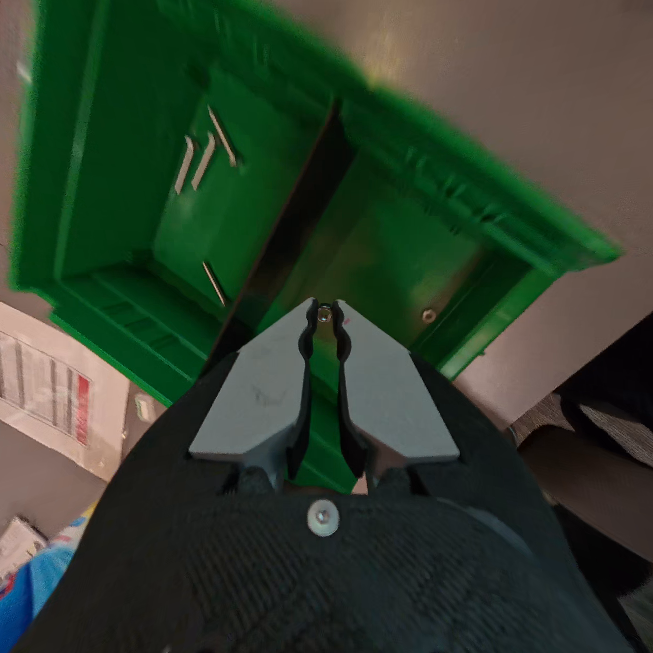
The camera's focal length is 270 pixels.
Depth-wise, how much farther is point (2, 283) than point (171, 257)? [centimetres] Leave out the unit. 7.4
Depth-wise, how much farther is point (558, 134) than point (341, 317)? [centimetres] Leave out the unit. 5.8
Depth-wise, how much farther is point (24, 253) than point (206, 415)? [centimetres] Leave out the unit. 11.3
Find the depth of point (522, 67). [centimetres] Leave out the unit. 17.0
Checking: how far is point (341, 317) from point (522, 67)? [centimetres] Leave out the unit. 20.2
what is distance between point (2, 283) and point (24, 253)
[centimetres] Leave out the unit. 25.6
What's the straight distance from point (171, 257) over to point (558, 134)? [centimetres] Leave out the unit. 32.0
